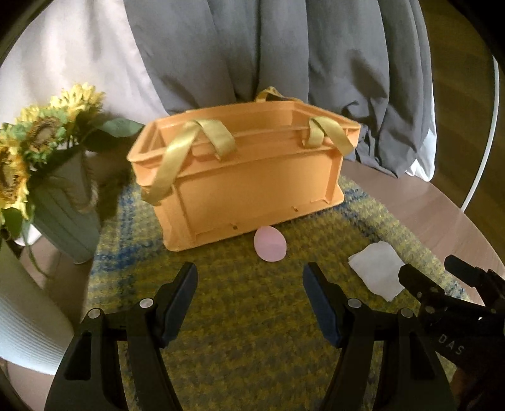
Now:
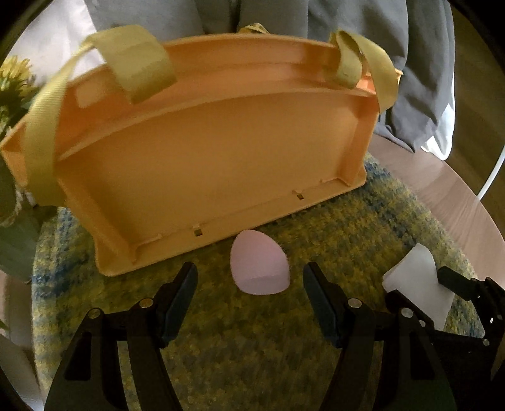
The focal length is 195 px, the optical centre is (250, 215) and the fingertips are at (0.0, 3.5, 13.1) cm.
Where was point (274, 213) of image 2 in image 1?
[280, 218]
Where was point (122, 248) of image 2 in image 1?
[186, 234]
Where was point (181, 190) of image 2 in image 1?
[230, 202]
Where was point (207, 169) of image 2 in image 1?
[244, 192]
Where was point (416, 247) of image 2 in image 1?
[378, 242]
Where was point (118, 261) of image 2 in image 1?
[181, 243]
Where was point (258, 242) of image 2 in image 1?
[270, 233]
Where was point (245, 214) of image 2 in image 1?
[263, 218]
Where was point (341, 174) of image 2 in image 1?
[323, 197]
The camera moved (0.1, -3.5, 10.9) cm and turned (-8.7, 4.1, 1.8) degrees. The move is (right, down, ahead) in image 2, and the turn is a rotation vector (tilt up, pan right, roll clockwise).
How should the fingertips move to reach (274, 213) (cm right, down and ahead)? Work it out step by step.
Same point in image 1: (280, 218)
Lens distortion: small
With the camera's turn undone = (280, 218) rotated by (8.7, -4.1, -1.8) degrees = (266, 188)
Parallax in y = 188 - 213 = -25 px
Pixels from centre = 188 - 215 = -27 px
Depth = (focal length * move down - pixels from centre * move ahead) / parallax = (195 * (-3.5) - (-27) * 10.9) / (-25) = (-682.5 - (-294.3)) / (-25) = -388.2 / (-25) = 15.5 cm
Right of the camera = (x - centre x) * depth / focal length = (274 - 250) * 15.5 / 195 = 1.9 cm
Down from the camera = (y - centre y) * depth / focal length = (213 - 215) * 15.5 / 195 = -0.2 cm
From the fingertips = (right, down, depth) - fingertips = (1.9, -0.2, 15.5) - (0.0, 3.5, 13.1) = (1.9, -3.7, 2.4) cm
Would the fingertips close on that exact spot? no
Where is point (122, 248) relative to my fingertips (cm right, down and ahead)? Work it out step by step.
Same point in image 1: (186, 234)
Lens distortion: too large to triangulate
Depth by eye: about 11.7 cm
Right of the camera: about -9.1 cm
Down from the camera: about 2.4 cm
From the fingertips = (right, down, depth) - fingertips = (-9.1, 2.4, 11.7) - (0.0, 3.5, 13.1) = (-9.1, -1.1, -1.4) cm
Would the fingertips close on that exact spot? no
